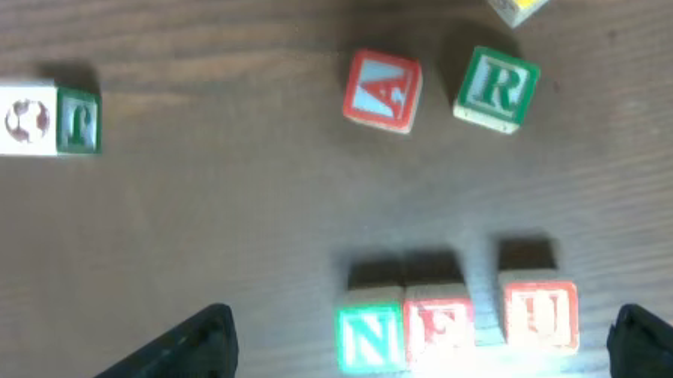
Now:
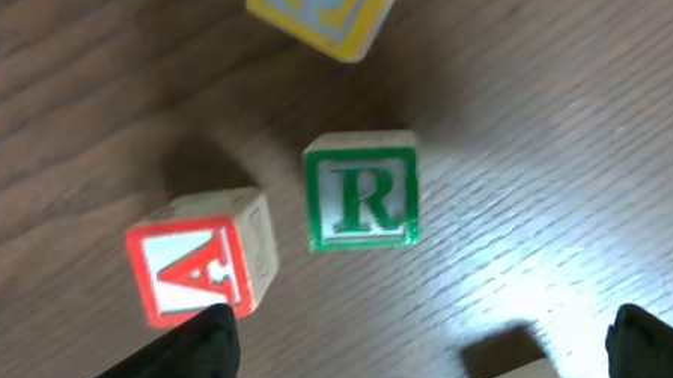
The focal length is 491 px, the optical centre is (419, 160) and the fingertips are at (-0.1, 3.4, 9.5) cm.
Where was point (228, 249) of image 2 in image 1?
[408, 85]
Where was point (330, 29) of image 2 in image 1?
out of view
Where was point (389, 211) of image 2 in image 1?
[509, 99]
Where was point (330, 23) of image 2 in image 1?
out of view
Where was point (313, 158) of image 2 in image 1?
[479, 52]
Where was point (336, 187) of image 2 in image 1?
[485, 73]
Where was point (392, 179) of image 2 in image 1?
[519, 81]
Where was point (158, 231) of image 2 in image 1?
[375, 58]
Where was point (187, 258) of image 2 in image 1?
[383, 80]
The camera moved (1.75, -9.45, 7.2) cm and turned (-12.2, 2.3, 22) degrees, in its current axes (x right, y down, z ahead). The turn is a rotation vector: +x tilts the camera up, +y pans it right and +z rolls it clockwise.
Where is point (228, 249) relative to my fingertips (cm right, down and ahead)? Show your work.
Match in image 1: (408, 85)
Lens distortion: small
Corrected for the turn = (408, 85) rotated by (12.2, -2.3, -22) degrees = (338, -11)
Parallax in y = -11 - 249 = -260 px
Pixels from centre = -11 - 160 = -171 px
Depth = (focal length × move down - pixels from centre × move ahead) / parallax = (491 × (-9.45) - (-171) × 7.2) / (-260) = (-4639.95 - (-1231.2)) / (-260) = -3408.75 / (-260) = 13.1 cm
Right of the camera = (x - centre x) × depth / focal length = (228 - 419) × 13.1 / 491 = -5.1 cm
Down from the camera = (y - centre y) × depth / focal length = (249 - 160) × 13.1 / 491 = 2.4 cm
From the fingertips = (right, down, depth) - fingertips = (-5.1, 2.4, 13.1) - (-0.1, 3.4, 9.5) = (-5.0, -1.0, 3.6) cm
Would the fingertips close on that exact spot? no
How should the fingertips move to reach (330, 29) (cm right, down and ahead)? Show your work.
Match in image 1: out of view, so can't triangulate
Depth by eye ≈ 11.9 cm
Right of the camera = (x - centre x) × depth / focal length = (330 - 419) × 11.9 / 491 = -2.2 cm
Down from the camera = (y - centre y) × depth / focal length = (29 - 160) × 11.9 / 491 = -3.2 cm
From the fingertips = (right, down, depth) - fingertips = (-2.2, -3.2, 11.9) - (-0.1, 3.4, 9.5) = (-2.1, -6.6, 2.4) cm
Would the fingertips close on that exact spot? no
